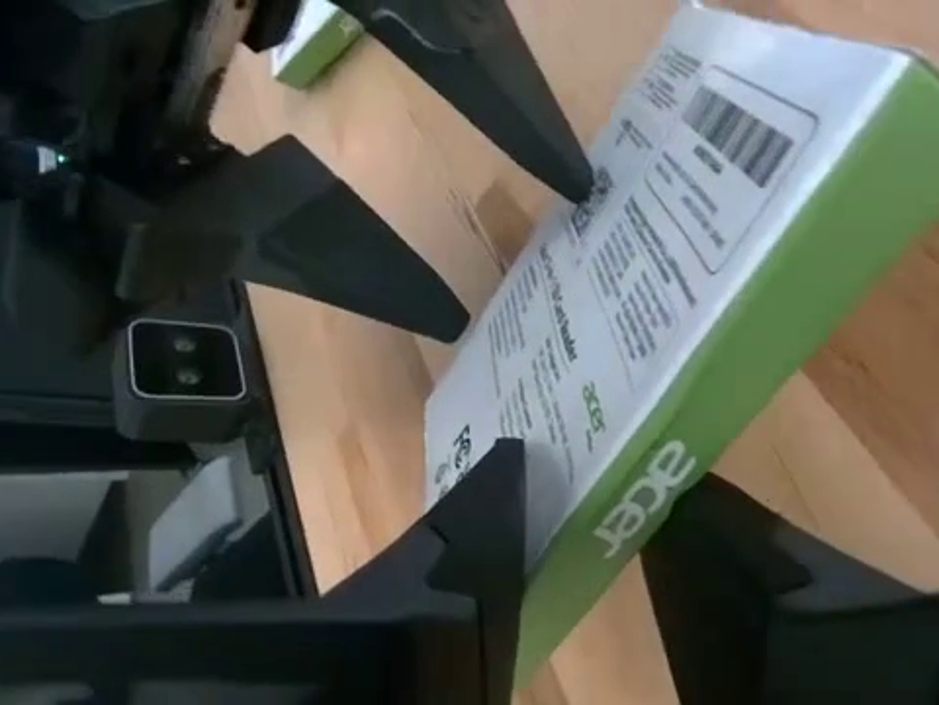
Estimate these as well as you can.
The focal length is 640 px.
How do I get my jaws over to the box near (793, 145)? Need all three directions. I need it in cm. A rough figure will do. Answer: 2 right, 5 up, 2 back
